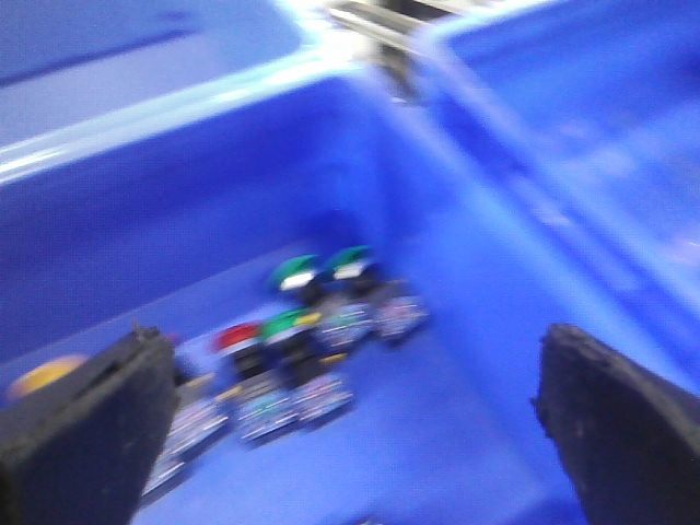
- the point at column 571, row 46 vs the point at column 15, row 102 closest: The point at column 571, row 46
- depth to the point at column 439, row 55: 14.1 inches
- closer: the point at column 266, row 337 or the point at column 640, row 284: The point at column 640, row 284
